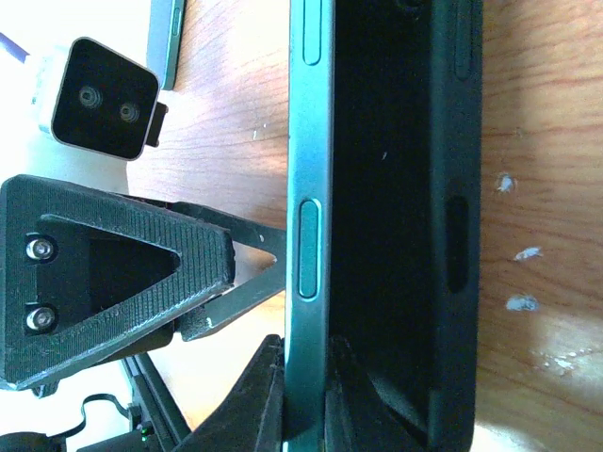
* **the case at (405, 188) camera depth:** 9.2 cm
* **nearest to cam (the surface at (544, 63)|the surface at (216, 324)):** the surface at (544, 63)
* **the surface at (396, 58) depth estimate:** 9.3 cm
